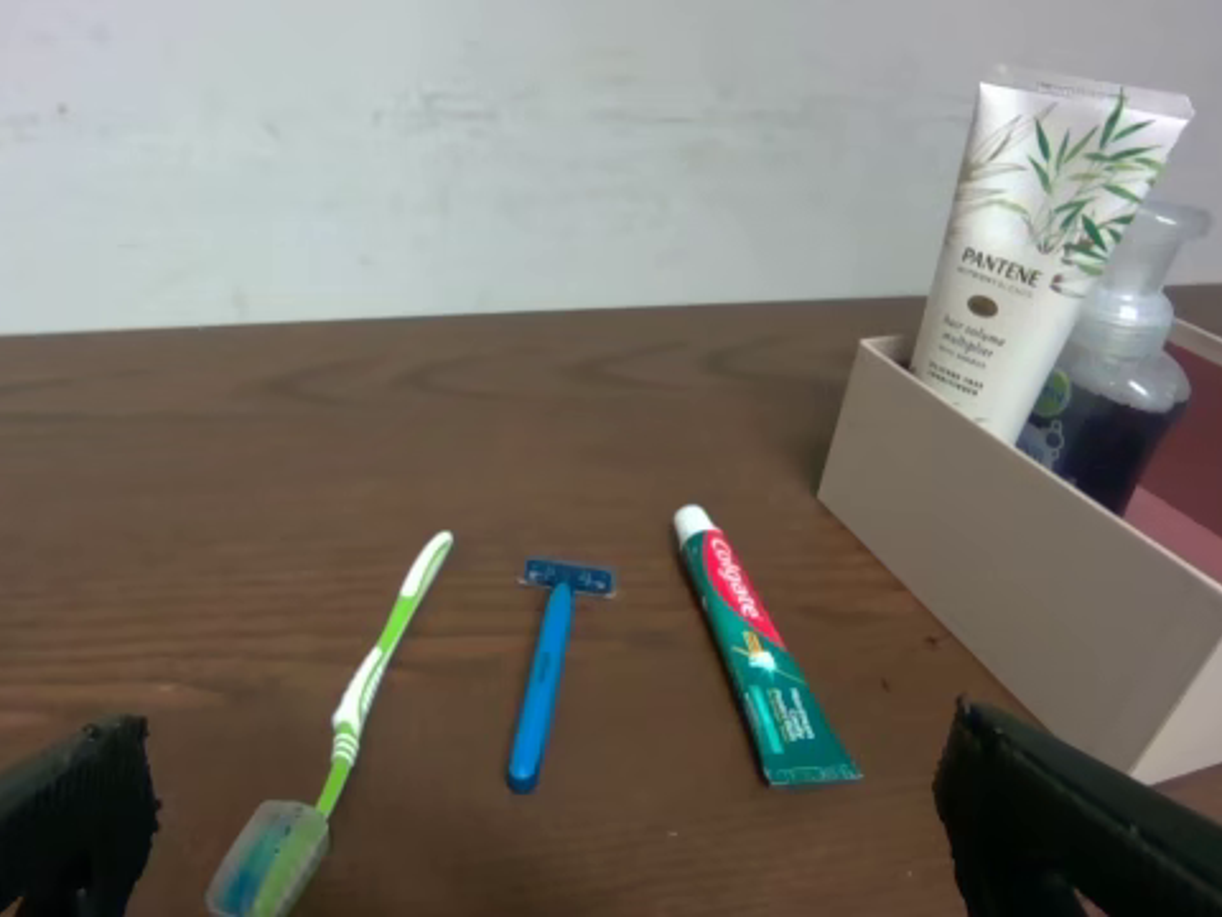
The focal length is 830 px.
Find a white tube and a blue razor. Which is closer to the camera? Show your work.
White tube: at (1070, 141), depth ≈ 29.3 cm
Blue razor: at (566, 576), depth ≈ 36.5 cm
Compare the depths: 29.3 < 36.5
Closer to the camera: white tube
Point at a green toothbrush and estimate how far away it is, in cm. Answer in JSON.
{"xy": [278, 849], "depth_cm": 24.7}
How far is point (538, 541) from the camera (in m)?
0.398
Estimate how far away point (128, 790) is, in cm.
9.5
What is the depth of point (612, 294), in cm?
63.6
